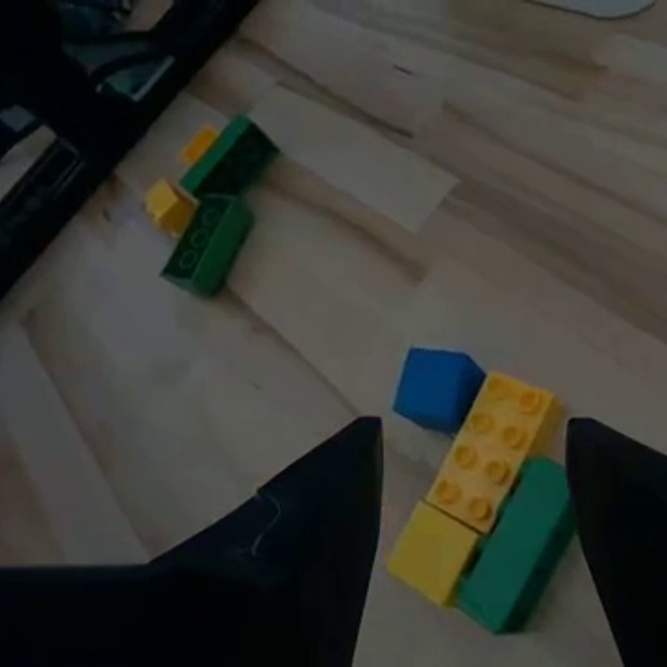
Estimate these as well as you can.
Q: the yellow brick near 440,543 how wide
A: roughly 2.9 cm
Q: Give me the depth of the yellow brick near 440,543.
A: roughly 23.4 cm
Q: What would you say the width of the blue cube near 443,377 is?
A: roughly 3.4 cm
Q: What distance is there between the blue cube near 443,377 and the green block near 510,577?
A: roughly 8.6 cm
